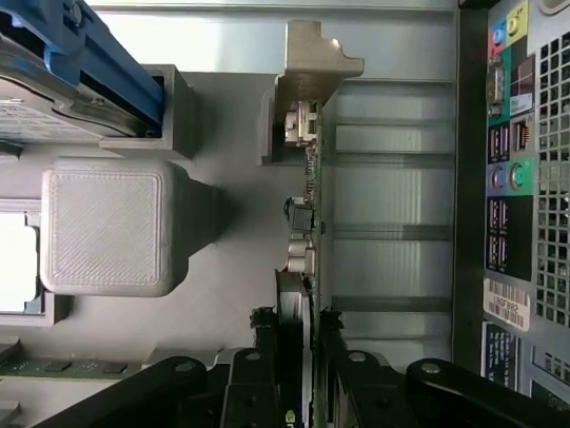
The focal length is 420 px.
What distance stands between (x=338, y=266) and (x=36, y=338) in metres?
0.170

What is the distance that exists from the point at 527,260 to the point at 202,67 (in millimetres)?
186

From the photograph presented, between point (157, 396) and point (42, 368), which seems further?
point (42, 368)

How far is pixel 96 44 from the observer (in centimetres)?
11.0

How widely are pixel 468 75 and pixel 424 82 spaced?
0.023 metres

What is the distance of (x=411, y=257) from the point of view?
23.2 cm

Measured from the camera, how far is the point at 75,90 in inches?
4.53

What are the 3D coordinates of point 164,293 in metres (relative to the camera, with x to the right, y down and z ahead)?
(-0.025, 0.017, 0.086)

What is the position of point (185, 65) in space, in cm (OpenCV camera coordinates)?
(-5.5, -8.2, 22.6)

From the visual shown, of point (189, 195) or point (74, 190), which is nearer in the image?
point (74, 190)

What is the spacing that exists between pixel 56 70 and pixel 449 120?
197 millimetres

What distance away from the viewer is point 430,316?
0.763ft

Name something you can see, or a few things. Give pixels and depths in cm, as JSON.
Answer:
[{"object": "gpu", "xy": [305, 253], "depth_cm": 15.4}, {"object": "blue caddy", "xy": [61, 33], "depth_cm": 9.0}, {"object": "grey holder post", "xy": [271, 129], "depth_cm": 18.3}]

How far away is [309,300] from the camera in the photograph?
0.469ft

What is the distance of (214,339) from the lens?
0.740 feet

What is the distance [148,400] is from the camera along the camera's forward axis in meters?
0.088

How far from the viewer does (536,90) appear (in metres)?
0.175

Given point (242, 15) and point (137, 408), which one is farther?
point (242, 15)
